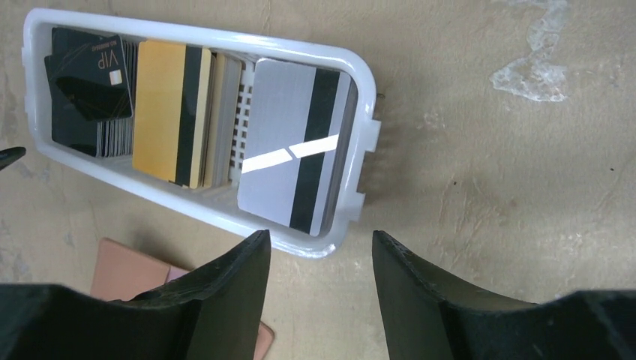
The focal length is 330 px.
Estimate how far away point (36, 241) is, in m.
0.36
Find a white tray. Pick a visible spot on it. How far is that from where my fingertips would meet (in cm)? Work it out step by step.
Where the fingertips would meet: at (319, 242), depth ≈ 14.8 cm
White tray: at (208, 205), depth ≈ 20.3 cm
Forward = object depth − fingertip depth = 20.3 − 14.8 = 5.5 cm
Right of the fingertips ≈ -7.0 cm
Down from the fingertips ≈ -1.3 cm
Straight-line distance = √(forward² + right² + down²) = √(5.5² + (-7.0)² + (-1.3)²) = 9.0 cm
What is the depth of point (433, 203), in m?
0.18
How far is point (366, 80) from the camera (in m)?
0.15
